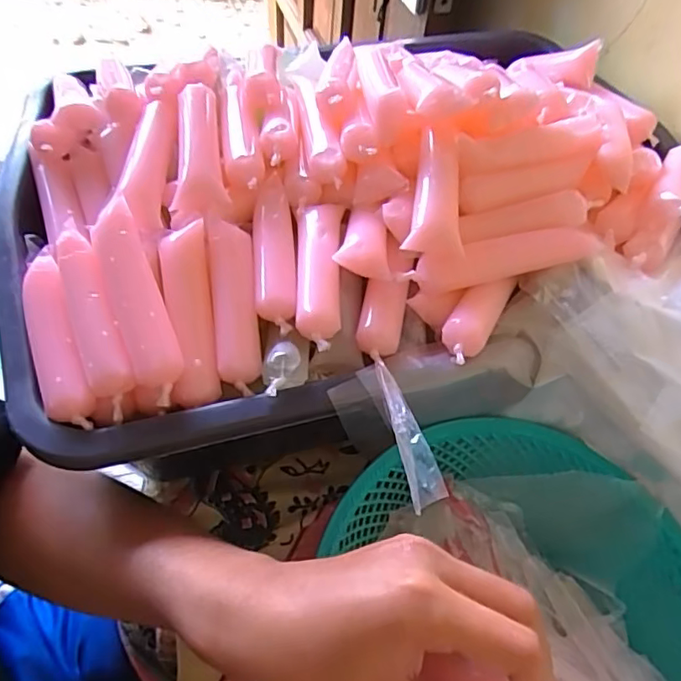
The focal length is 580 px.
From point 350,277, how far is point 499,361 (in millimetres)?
101

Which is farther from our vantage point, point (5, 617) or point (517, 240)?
point (5, 617)

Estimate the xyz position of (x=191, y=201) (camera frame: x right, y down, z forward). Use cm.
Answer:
(-9.4, -8.8, 36.5)

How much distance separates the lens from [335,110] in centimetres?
39.2

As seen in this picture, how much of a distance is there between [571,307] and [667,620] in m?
0.196

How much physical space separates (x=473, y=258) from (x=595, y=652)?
0.822 ft

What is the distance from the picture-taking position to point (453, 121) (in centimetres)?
36.5

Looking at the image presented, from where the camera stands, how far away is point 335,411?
1.070 feet

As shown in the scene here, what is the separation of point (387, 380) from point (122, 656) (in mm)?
333

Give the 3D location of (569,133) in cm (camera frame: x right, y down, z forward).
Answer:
(15.2, -13.7, 38.3)

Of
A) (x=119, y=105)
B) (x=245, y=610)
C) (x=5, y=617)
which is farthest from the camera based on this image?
(x=5, y=617)

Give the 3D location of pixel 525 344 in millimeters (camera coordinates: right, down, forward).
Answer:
(111, 2, 348)

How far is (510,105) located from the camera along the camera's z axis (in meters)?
0.373

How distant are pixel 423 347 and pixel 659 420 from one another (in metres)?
0.133

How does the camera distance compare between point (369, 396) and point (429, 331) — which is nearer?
point (369, 396)

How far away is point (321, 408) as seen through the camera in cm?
31.9

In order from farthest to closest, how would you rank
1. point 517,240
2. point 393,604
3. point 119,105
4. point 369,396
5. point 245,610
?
point 119,105 → point 517,240 → point 369,396 → point 245,610 → point 393,604

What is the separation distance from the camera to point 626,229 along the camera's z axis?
1.276 ft

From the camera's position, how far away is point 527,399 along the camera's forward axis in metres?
0.362

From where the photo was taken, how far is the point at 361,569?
9.27 inches

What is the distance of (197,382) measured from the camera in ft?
1.046

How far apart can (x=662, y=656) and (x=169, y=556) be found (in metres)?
0.297

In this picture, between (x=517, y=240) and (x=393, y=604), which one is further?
(x=517, y=240)
